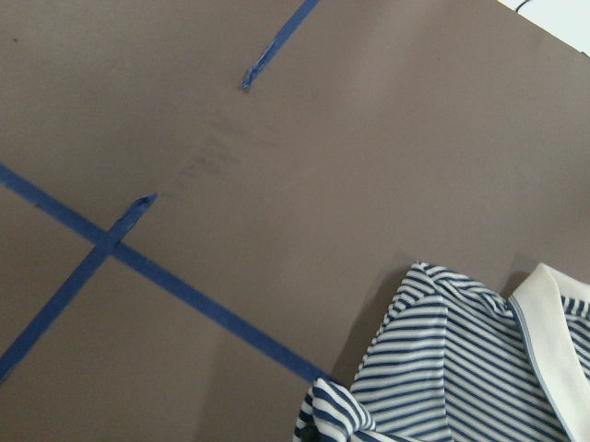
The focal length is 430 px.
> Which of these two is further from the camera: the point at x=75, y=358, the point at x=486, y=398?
the point at x=486, y=398
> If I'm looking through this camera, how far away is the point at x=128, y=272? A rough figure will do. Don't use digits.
two hundred fifty-seven millimetres
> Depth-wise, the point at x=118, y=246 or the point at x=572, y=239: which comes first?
the point at x=118, y=246
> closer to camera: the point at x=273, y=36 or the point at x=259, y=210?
the point at x=259, y=210
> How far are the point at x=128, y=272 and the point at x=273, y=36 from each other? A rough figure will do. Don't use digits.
two hundred twenty millimetres
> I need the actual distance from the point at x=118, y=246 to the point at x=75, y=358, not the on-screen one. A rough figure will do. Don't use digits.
sixty-seven millimetres
